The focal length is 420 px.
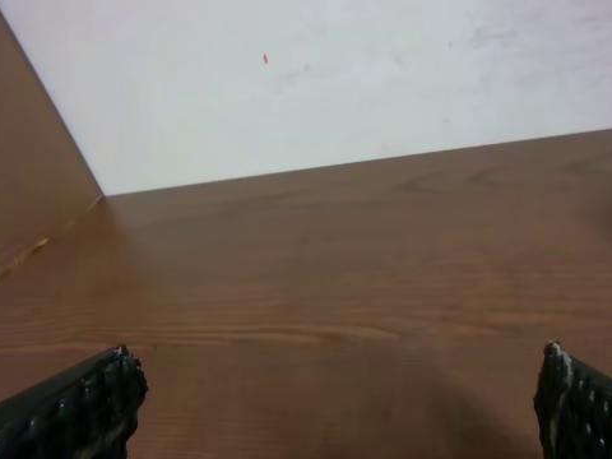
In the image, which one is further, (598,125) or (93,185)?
(93,185)

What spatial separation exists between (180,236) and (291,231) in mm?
134

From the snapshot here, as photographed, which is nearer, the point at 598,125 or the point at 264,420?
the point at 264,420

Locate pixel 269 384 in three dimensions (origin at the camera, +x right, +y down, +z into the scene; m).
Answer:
(-0.024, 0.104, 0.279)

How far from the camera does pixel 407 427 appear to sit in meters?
0.23

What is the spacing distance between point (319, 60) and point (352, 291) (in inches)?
13.18

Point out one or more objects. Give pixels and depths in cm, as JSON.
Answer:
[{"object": "white wall", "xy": [378, 77], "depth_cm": 53.7}]

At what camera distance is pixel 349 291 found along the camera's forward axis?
34.3 centimetres

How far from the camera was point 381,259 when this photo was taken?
37.2 cm

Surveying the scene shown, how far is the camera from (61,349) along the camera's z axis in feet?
1.17

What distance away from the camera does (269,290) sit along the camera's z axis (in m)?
0.37

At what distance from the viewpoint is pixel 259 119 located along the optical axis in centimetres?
59.2

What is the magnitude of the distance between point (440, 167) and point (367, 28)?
0.20 m

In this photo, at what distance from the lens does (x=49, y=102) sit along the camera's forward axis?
0.61m

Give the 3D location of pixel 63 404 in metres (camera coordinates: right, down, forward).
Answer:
(-0.041, 0.030, 0.073)

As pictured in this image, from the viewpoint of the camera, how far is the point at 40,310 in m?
0.41

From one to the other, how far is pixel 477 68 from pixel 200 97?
37.3 cm

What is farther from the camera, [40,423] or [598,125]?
[598,125]
